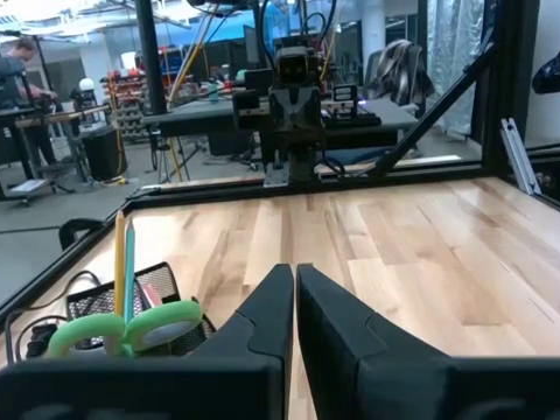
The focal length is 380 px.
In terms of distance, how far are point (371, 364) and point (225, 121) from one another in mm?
1146

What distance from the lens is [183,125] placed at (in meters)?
1.159

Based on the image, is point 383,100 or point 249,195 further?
point 383,100

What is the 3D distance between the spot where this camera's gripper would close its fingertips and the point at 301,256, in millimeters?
435

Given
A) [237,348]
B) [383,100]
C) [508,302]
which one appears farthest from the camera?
[383,100]

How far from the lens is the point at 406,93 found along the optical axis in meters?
2.541

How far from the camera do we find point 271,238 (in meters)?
0.601

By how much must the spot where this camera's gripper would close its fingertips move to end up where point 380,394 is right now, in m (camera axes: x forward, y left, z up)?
(-0.060, -0.009, -0.004)

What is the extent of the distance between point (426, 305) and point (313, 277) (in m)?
0.364

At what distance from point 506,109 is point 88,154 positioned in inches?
151.14

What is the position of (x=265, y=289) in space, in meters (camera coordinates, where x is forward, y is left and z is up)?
(0.085, 0.003, -0.018)

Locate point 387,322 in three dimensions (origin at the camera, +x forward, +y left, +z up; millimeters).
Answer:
(70, -20, -21)

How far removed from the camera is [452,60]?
405.8cm

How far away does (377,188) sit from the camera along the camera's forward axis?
0.767 metres

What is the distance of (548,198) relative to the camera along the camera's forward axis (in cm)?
62.8

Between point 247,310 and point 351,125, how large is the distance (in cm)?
109.1

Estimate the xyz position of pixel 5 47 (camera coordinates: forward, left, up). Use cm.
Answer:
(405.6, 309.8, 183.6)

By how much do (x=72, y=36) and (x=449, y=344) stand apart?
517.6 centimetres

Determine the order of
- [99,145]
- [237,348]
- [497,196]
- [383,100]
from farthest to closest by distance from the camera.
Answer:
[99,145] → [383,100] → [497,196] → [237,348]

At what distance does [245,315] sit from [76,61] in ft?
17.108

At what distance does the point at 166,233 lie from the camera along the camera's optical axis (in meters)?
0.658

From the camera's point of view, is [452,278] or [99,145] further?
[99,145]

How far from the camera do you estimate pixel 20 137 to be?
11.880 feet

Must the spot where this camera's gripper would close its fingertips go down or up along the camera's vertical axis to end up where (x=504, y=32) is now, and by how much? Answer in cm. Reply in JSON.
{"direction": "up", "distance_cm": 33.4}

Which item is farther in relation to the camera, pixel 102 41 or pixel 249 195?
pixel 102 41

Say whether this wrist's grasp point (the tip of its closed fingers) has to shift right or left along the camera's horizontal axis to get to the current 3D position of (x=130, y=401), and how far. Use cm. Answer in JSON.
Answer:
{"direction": "left", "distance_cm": 1.8}

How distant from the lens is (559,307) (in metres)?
0.391
